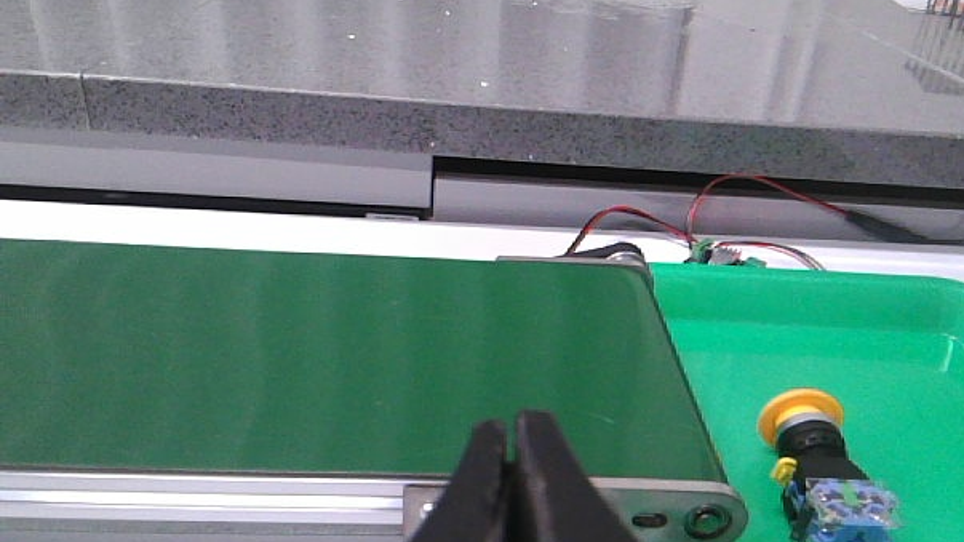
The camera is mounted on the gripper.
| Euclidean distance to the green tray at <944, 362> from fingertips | 43 cm |
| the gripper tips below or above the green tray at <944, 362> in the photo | Below |
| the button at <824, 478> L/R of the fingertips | Right |
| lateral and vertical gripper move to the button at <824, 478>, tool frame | Right by 13 cm, then down by 13 cm |
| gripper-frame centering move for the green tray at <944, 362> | Right by 25 cm, then down by 14 cm |
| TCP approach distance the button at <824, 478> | 18 cm |
